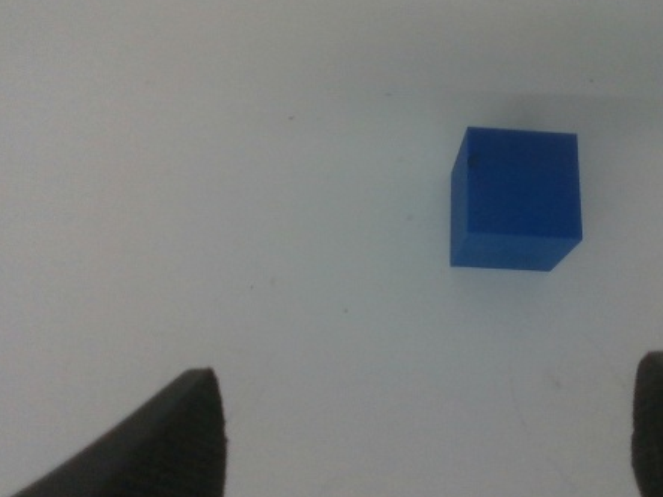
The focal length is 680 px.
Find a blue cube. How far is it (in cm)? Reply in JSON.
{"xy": [517, 193], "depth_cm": 29.5}
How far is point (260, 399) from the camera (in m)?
0.306
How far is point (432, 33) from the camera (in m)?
0.381
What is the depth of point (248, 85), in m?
0.358
